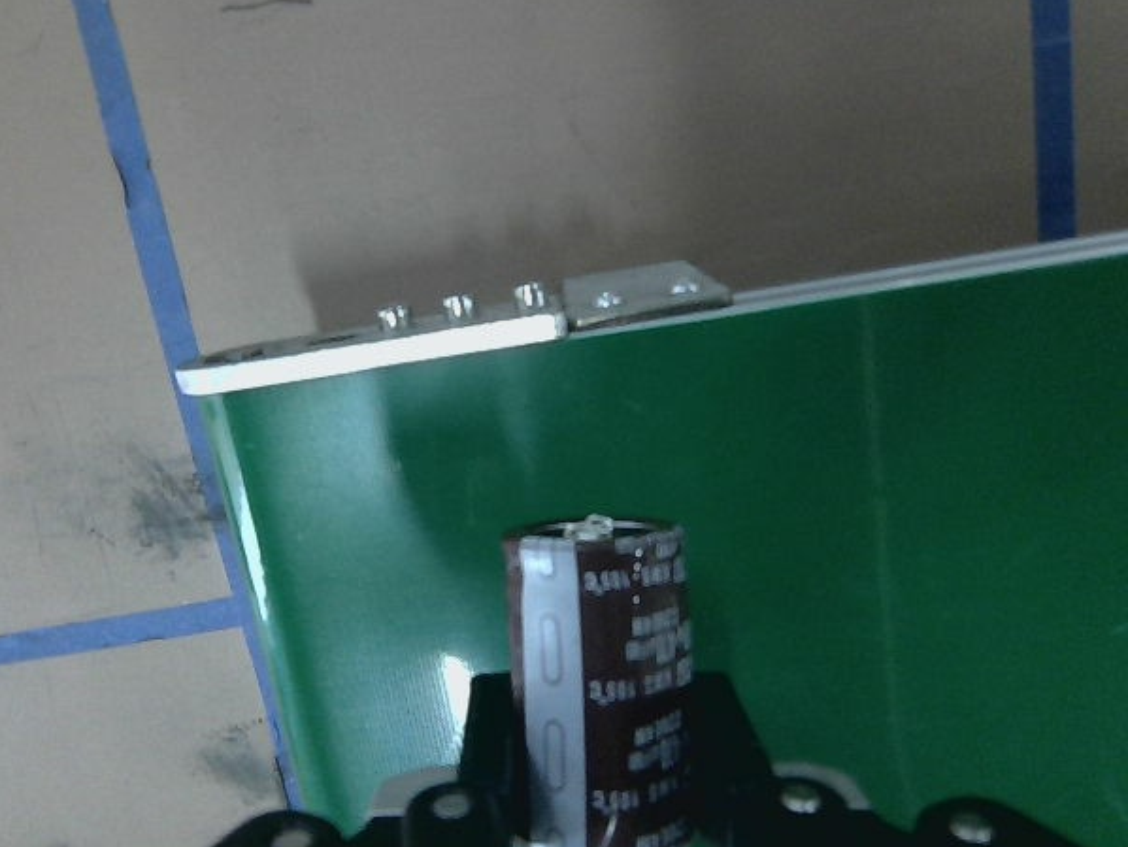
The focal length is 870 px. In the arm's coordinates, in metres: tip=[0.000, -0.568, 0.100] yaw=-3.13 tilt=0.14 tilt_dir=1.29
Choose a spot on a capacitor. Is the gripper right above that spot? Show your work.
Capacitor: pixel (597, 585)
Going straight down, the gripper lands at: (597, 727)
Offset right in the picture ~ -0.002 m
Offset up in the picture ~ 0.039 m
Picture right, in the arm's axes = (cos(yaw), sin(yaw)) = (cos(-3.13), sin(-3.13)) = (-1.000, -0.012)
Picture up, in the arm's axes = (-sin(yaw), cos(yaw)) = (0.012, -1.000)
Move = offset right * picture right + offset up * picture up = -0.002 * (-1.000, -0.012) + 0.039 * (0.012, -1.000) = (0.002, -0.039) m
New position = tip + move = (0.000, -0.568) + (0.002, -0.039) = (0.002, -0.607) m
Distance to move = sqrt(0.002**2 + (-0.039)**2) = 0.039 m
Lined up (within 0.02 m)? 0.039 >= 0.02, so no
